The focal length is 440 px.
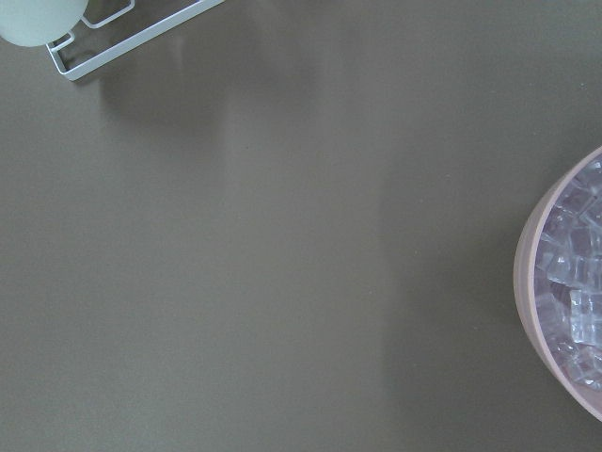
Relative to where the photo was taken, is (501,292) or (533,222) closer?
(533,222)

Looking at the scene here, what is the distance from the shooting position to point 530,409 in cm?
35.5

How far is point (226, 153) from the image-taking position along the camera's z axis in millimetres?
379

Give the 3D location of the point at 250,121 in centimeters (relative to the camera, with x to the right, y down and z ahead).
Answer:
(-4.4, -9.3, 37.9)

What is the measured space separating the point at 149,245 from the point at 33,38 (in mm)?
174

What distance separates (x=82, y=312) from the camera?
37.9 cm

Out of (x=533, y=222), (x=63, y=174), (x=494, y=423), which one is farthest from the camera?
(x=63, y=174)

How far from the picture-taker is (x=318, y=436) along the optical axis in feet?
1.194

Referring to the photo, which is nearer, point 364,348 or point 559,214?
point 559,214

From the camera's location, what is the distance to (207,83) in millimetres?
383

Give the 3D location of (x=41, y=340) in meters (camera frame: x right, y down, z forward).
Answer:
(-0.226, 0.097, 0.380)

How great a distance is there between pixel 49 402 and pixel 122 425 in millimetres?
68

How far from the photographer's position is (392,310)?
366mm

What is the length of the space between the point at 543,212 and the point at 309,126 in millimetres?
194

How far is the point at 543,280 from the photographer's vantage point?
0.978 feet

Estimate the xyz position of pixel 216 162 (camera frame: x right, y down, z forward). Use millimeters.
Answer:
(-73, -57, 379)

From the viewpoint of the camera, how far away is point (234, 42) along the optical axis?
38.3 cm

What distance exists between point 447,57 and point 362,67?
0.072 meters

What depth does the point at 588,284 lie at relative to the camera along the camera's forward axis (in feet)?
1.003

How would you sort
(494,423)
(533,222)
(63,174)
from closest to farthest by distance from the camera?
(533,222) < (494,423) < (63,174)

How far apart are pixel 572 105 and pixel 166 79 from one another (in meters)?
0.347

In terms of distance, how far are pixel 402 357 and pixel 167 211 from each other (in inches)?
9.22

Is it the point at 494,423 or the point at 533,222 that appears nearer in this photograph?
the point at 533,222
